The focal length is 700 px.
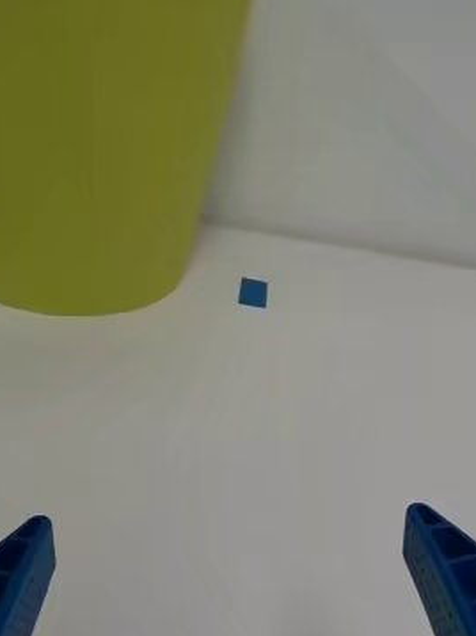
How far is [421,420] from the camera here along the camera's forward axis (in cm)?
38.9

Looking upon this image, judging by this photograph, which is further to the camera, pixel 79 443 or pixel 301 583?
pixel 79 443

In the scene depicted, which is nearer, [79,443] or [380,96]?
[79,443]

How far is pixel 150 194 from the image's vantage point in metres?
0.389

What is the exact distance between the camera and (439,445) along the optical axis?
1.224 feet

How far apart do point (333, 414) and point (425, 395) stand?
6.7 centimetres

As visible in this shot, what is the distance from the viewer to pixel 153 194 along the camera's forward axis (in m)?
0.390

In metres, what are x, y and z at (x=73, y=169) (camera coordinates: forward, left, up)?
(0.362, 0.085, 0.077)

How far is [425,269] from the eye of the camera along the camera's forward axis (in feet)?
1.849

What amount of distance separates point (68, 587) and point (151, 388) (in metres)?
0.131

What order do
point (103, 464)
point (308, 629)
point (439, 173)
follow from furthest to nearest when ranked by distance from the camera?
point (439, 173), point (103, 464), point (308, 629)

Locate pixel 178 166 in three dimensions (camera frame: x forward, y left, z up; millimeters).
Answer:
(392, 33, 85)

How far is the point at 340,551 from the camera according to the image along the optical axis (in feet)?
0.977

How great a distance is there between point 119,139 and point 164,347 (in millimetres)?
119

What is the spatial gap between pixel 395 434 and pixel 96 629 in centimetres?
19.2

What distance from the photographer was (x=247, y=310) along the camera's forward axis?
1.502ft

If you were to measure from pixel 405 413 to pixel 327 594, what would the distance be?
0.140 meters

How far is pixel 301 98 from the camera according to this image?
51.6cm

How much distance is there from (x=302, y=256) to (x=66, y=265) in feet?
0.686

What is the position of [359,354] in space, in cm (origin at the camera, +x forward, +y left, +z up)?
(43.7, -7.6, -2.3)

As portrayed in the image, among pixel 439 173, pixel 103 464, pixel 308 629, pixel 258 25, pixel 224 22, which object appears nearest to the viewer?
pixel 308 629

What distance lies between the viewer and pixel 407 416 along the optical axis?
1.281 ft
